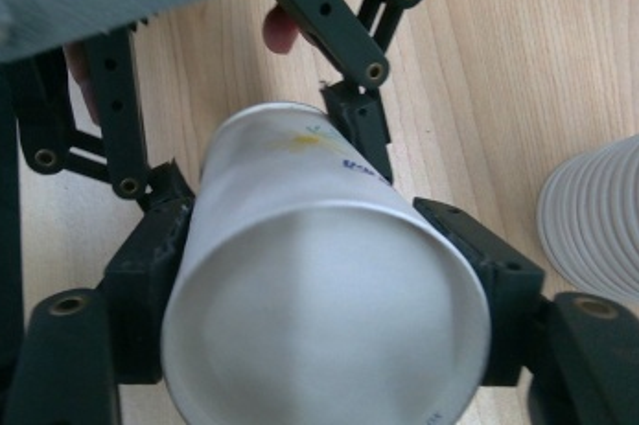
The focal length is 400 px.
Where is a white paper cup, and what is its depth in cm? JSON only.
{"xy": [328, 317], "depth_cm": 6.7}
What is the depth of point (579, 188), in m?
0.17
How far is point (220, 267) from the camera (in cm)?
6.4
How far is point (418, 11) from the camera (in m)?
0.21
